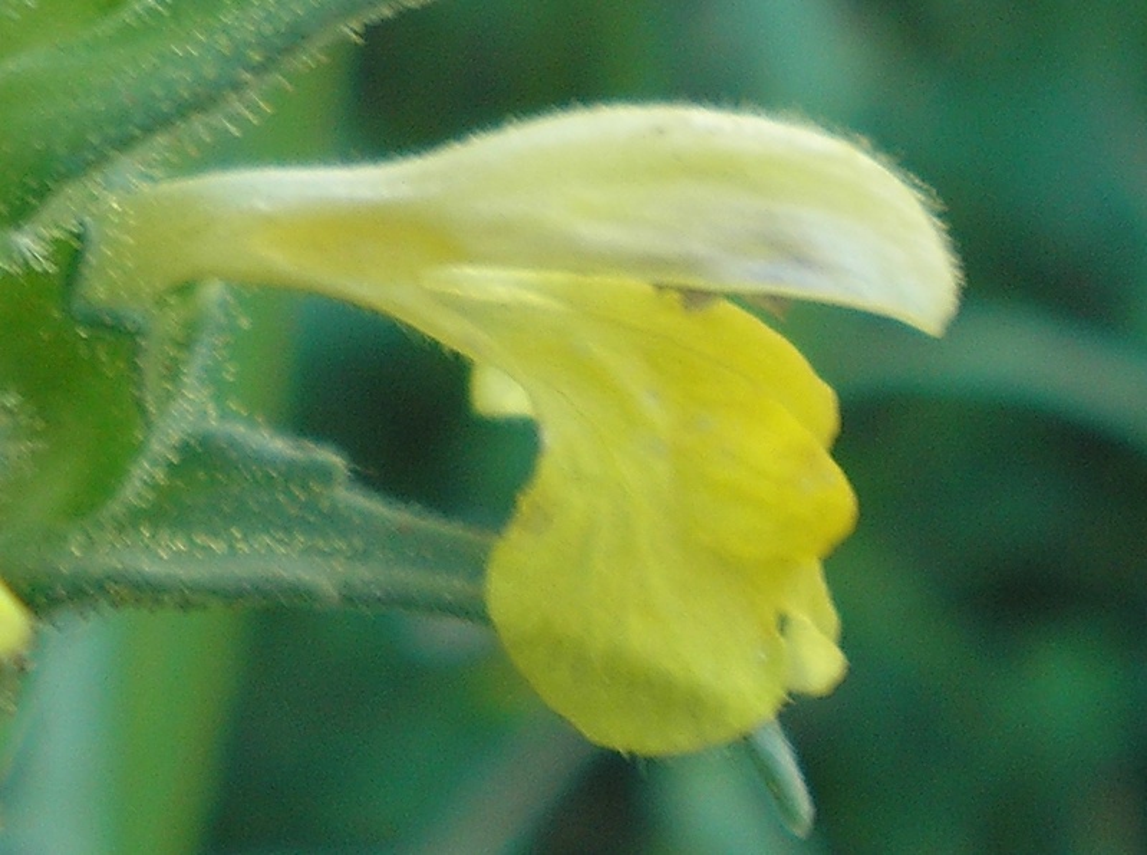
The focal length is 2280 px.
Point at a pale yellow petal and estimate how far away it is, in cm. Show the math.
Position in the image: (566, 214)
Endpoints: (99, 222), (932, 214)
Apparent span = sqrt((932 - 99)**2 + (222 - 214)**2) = 833 px
Physical span ~ 1.6 cm
Distance = focal length * physical span / apparent span = 2280 * 1.6 / 833 = 4.4 cm
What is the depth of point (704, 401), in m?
0.044
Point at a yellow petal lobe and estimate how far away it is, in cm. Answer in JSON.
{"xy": [659, 510], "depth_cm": 4.4}
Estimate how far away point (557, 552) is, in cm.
4.4
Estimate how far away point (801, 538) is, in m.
0.044
